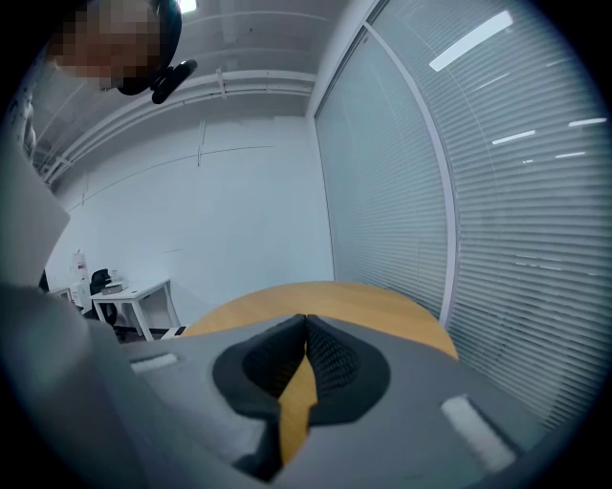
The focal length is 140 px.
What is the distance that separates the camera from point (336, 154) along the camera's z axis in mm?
1089

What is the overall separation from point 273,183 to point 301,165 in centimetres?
41.2

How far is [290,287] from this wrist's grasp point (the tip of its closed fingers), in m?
0.868

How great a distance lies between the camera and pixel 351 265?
3.632 feet

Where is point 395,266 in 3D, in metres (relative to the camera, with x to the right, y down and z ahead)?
(0.461, 0.116, 0.684)

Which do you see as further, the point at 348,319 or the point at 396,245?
the point at 396,245

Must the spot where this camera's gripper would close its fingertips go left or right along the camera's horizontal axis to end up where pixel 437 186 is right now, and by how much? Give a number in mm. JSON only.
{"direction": "right", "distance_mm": 500}

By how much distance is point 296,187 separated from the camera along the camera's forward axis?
1601 millimetres

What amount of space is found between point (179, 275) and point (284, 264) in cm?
126.1

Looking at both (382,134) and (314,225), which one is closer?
(382,134)

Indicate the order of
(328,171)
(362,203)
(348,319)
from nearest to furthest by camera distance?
(348,319) < (362,203) < (328,171)

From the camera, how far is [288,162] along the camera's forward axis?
1.565 metres

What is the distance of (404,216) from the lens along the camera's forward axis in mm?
593

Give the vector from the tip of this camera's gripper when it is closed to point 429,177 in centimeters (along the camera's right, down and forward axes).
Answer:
(48.9, -31.9, 33.1)

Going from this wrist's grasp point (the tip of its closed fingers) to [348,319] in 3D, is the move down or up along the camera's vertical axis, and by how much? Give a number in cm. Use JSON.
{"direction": "down", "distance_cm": 23.7}

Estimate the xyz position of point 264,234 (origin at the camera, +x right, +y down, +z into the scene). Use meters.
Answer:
(-0.462, -0.112, 1.545)

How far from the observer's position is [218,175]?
1.396 meters

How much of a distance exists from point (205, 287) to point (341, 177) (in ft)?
5.934

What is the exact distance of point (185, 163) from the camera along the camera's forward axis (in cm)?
128.0

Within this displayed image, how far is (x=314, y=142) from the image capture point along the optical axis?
1.418 m

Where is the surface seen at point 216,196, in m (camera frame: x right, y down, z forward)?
(-0.994, -0.535, 1.408)

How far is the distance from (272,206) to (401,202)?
1.276m

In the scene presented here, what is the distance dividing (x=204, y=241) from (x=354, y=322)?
5.339ft

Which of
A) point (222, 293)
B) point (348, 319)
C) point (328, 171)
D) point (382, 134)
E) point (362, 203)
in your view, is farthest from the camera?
point (222, 293)

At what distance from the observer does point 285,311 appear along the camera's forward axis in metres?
0.625

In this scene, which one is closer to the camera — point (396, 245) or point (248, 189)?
point (396, 245)

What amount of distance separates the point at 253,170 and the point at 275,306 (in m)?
1.470
